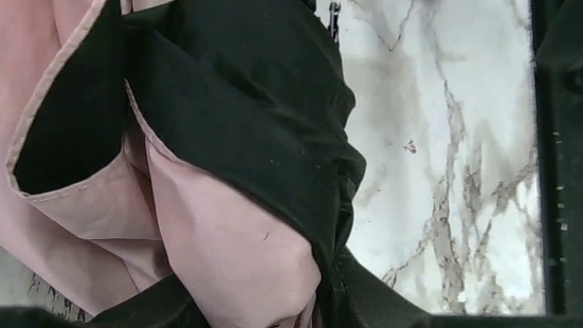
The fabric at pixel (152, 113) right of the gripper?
no
